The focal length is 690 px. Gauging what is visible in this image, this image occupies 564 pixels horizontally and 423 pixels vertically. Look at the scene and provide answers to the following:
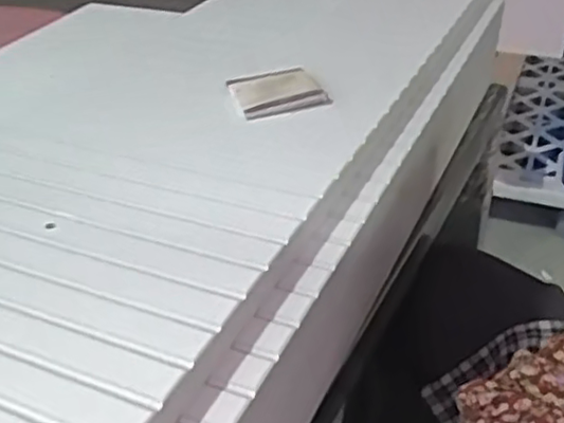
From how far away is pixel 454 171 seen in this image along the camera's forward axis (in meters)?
0.559

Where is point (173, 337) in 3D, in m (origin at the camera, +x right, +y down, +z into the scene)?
(-0.071, 0.083, 0.455)

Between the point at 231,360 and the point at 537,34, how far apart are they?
65.35 inches

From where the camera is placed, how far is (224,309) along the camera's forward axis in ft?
1.570

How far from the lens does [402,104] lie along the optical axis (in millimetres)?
428

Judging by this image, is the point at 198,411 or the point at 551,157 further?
the point at 551,157

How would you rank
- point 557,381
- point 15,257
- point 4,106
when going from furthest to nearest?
point 4,106, point 15,257, point 557,381

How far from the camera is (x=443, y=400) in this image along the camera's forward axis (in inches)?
19.51

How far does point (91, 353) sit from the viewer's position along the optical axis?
1.479 feet

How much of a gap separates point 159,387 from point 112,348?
0.157ft

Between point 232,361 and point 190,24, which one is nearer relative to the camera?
point 232,361

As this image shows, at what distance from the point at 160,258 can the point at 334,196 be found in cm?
20.8

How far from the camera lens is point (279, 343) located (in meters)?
0.282

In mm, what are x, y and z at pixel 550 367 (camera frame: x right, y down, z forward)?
(139, 81, 354)

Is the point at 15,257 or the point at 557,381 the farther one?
the point at 15,257

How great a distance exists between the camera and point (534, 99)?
1.627m

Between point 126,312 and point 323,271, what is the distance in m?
0.212

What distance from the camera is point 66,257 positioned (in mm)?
531

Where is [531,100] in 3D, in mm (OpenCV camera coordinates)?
(599, -265, 1621)

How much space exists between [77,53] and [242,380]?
557mm

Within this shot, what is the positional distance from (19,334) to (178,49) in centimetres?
40.8

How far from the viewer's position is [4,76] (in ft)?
2.142

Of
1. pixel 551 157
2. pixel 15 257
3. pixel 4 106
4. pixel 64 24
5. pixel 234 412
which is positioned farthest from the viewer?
pixel 551 157
